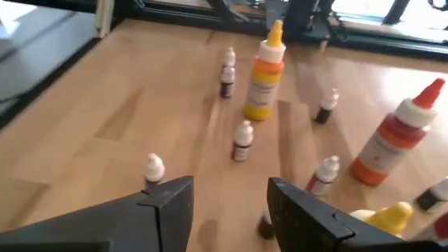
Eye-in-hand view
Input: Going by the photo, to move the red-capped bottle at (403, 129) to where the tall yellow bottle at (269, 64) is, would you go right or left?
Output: left
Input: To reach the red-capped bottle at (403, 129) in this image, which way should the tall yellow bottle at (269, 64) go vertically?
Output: down
